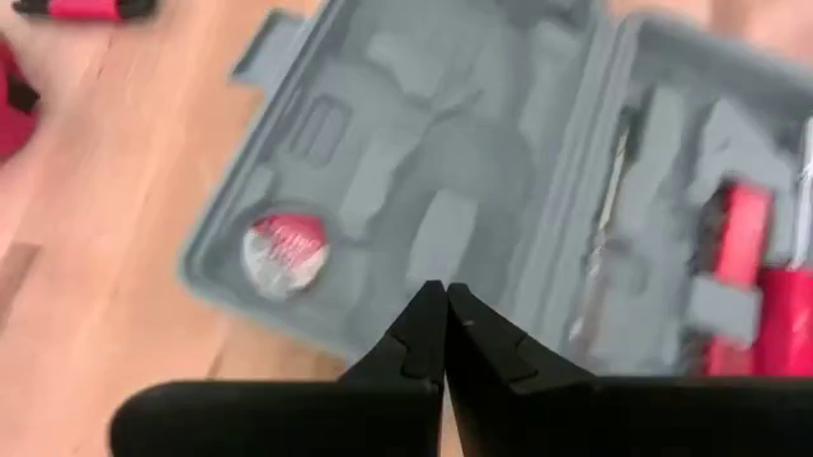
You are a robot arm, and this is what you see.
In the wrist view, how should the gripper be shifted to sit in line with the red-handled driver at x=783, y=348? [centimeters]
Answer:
14.2 cm right and 4.6 cm down.
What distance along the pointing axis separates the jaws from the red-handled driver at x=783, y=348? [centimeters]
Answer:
4.4 cm.
